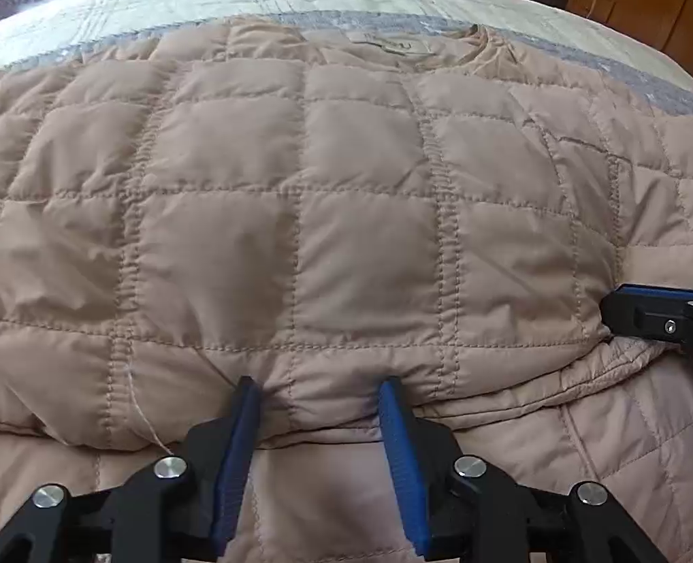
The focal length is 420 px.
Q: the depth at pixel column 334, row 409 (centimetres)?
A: 12.8 cm
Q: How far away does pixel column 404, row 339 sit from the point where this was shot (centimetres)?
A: 13.5 cm
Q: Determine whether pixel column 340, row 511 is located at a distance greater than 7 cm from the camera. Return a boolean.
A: true
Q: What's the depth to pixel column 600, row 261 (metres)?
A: 0.159 m
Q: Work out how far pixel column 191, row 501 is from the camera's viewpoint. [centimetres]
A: 6.8 cm
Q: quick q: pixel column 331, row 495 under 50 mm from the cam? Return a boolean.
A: false
